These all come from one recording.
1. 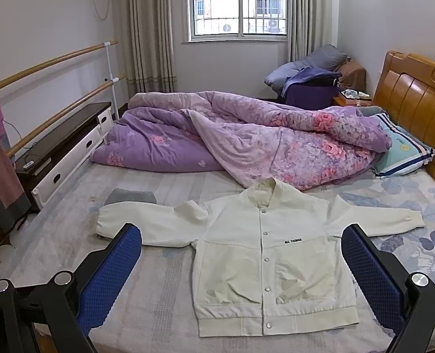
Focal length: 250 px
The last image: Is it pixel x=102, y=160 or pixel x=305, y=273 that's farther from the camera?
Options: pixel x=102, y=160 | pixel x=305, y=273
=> pixel x=102, y=160
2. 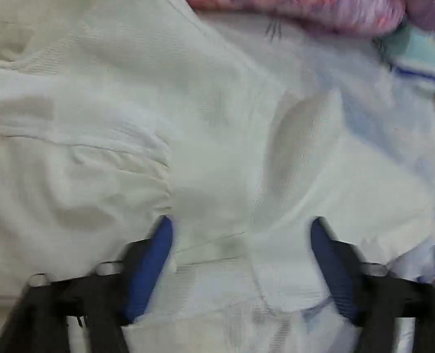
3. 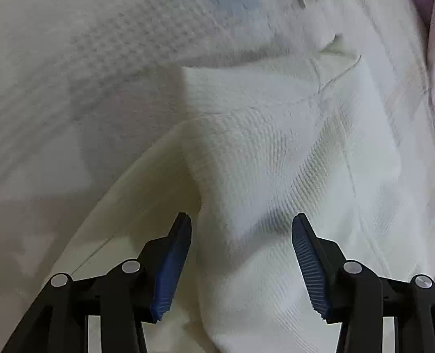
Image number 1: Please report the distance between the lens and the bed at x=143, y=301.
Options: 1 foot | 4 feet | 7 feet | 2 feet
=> 2 feet
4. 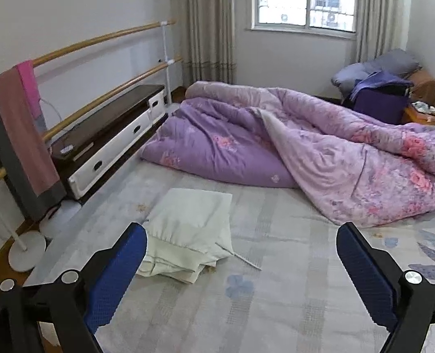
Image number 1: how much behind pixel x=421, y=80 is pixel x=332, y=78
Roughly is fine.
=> 4 feet
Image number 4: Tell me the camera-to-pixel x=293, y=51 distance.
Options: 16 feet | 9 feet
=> 9 feet
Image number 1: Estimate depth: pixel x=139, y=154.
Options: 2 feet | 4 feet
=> 4 feet
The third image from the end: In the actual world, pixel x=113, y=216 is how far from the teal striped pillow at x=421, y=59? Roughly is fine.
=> 2 feet
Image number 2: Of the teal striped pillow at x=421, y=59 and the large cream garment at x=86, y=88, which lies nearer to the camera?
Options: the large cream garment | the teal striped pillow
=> the large cream garment
